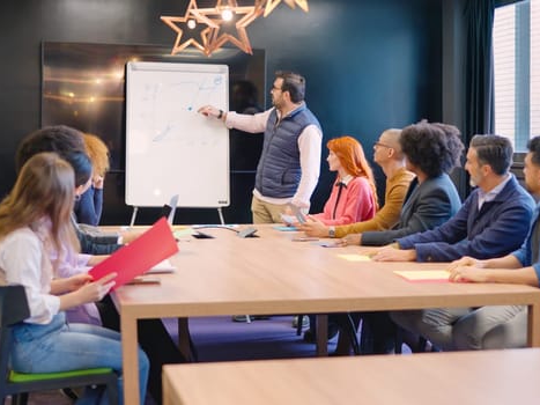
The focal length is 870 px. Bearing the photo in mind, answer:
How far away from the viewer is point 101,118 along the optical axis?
20.2 ft

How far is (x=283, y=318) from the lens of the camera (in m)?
6.09

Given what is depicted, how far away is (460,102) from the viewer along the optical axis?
655 cm

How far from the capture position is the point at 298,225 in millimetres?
4549

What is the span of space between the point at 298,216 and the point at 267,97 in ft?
6.70

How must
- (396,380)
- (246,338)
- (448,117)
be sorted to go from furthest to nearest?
(448,117) → (246,338) → (396,380)

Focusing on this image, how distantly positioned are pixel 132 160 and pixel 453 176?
2408 millimetres

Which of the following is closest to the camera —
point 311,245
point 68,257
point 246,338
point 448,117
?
point 68,257

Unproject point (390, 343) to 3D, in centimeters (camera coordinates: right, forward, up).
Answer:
(54, 388, -63)

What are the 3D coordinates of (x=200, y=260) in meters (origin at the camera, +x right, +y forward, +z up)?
(-0.28, 3.50, -0.24)

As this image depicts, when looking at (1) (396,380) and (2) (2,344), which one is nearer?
(1) (396,380)

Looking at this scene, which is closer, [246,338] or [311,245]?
[311,245]

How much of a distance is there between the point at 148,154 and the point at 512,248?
10.7ft

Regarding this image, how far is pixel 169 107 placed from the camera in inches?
244

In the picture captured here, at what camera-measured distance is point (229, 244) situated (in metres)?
4.12

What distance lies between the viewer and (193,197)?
6.21 m

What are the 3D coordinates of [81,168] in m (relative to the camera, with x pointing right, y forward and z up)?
(-0.72, 3.34, 0.13)

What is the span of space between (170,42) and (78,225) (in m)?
2.65

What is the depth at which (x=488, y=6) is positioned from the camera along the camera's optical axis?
20.3 feet

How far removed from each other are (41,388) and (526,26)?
14.8 ft

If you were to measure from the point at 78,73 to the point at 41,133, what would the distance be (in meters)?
2.82

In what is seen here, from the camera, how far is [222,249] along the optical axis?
12.9ft

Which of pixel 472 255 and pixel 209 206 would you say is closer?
pixel 472 255
